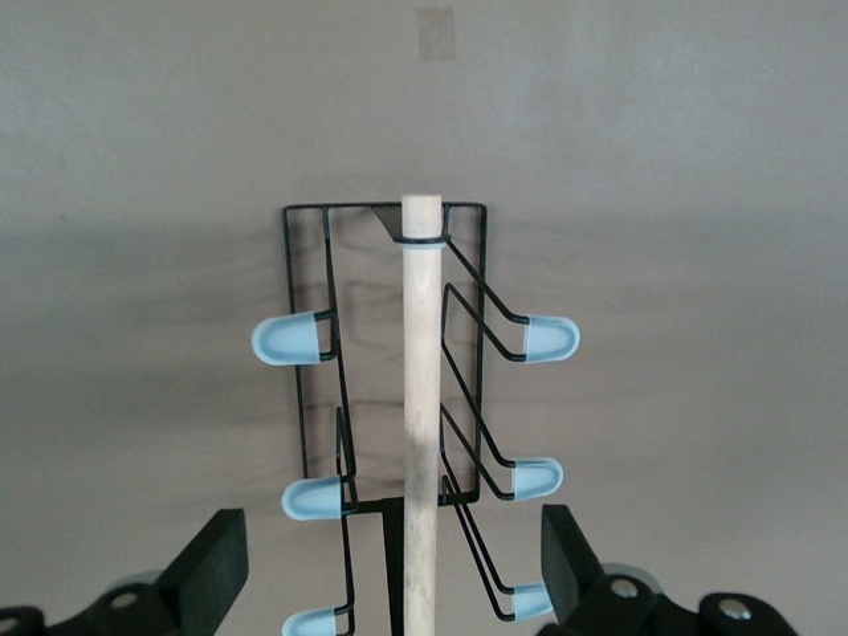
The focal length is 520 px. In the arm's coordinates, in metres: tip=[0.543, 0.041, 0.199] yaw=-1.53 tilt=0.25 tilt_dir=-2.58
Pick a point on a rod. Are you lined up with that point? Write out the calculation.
Rod: at (420, 399)
Going straight down, the gripper lands at: (376, 327)
Error right in the picture ≈ 0.012 m
Error up in the picture ≈ 0.026 m (as if seen from straight overhead; perspective puts the point's pixel below the landing spot)
Picture right, in the arm's axes = (cos(yaw), sin(yaw)) = (cos(-1.53), sin(-1.53)) = (0.041, -0.999)
Picture up, in the arm's axes = (-sin(yaw), cos(yaw)) = (0.999, 0.041)
Move = error right · picture right + error up · picture up = 0.012 · (0.041, -0.999) + 0.026 · (0.999, 0.041) = (0.026, -0.011) m
Target = tip + move = (0.543, 0.041) + (0.026, -0.011) = (0.569, 0.030) m
Distance to move = √(0.026² + (-0.011)²) = 0.028 m
Lined up (within 0.02 m)? 0.028 ≥ 0.02, so no
